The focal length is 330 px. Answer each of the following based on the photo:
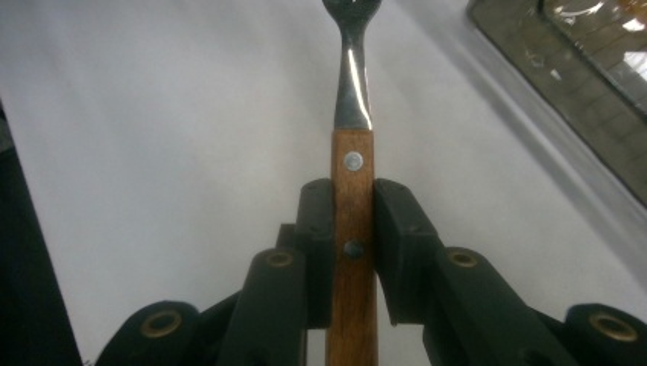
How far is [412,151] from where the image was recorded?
6.25 inches

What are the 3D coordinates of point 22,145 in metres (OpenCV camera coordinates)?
(-0.153, -0.019, 0.167)

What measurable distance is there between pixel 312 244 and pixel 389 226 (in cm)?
1.9

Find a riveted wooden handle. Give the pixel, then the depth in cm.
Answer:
[351,229], 8.6 cm

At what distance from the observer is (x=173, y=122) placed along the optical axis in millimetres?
168

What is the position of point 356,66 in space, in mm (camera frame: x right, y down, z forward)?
(9, -33, 94)

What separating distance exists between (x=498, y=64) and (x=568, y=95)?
1.44 inches

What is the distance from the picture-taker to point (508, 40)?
16.0 centimetres

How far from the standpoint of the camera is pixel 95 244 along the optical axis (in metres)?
0.152

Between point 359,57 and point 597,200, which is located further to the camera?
point 597,200

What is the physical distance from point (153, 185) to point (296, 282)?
0.126 metres

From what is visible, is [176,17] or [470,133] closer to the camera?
[470,133]

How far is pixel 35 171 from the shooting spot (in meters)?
0.163

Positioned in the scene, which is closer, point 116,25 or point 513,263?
point 513,263

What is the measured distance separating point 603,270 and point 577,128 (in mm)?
64

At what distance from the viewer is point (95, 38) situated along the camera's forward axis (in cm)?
18.4

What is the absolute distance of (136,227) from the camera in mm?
153

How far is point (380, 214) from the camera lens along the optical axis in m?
0.083
